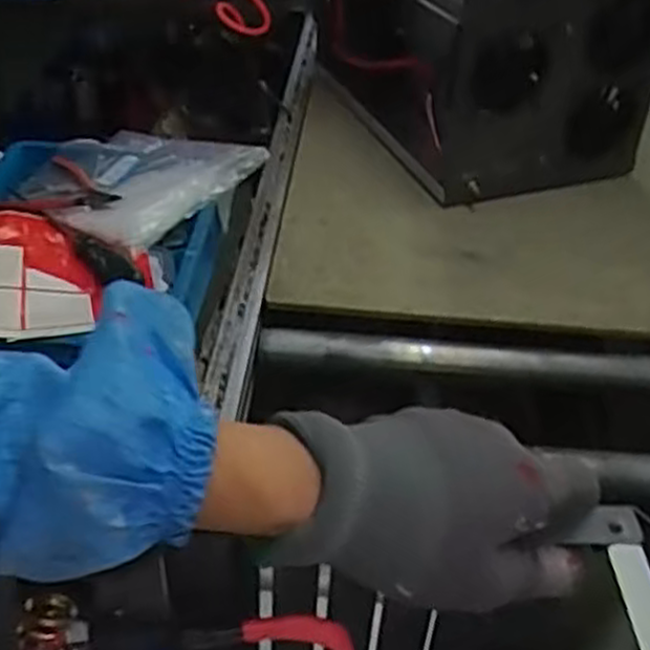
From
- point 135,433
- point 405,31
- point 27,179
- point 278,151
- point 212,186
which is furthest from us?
point 405,31

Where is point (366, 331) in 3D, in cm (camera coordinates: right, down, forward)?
(4.8, 0.8, 96.6)

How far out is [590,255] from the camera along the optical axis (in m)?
1.066

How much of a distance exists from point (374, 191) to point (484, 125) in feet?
0.567

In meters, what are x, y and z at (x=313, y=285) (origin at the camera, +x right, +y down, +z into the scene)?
(-0.013, -0.048, 1.008)

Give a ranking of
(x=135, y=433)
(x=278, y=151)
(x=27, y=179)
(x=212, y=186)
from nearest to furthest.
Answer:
(x=135, y=433) → (x=212, y=186) → (x=27, y=179) → (x=278, y=151)

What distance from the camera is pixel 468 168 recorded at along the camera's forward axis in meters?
1.143

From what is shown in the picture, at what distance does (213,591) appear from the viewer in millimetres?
399

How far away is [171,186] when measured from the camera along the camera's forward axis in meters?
0.948

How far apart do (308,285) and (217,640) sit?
690 millimetres

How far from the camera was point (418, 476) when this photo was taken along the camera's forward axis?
30.2 cm

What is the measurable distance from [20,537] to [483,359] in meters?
0.718

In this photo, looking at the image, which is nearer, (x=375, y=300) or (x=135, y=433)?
(x=135, y=433)

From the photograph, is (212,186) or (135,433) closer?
(135,433)

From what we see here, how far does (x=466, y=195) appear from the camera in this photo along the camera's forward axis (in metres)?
1.140

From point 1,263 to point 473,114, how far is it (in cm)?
63.4

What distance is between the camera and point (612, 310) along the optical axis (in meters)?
0.993

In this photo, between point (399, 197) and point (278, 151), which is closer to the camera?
point (399, 197)

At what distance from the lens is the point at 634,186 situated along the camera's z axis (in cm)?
120.5

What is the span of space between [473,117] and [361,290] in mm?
301

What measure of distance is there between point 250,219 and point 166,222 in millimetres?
191

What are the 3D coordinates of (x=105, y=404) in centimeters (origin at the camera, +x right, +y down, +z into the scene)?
(-7.5, 2.7, 28.3)

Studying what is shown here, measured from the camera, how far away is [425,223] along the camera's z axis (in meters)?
1.096
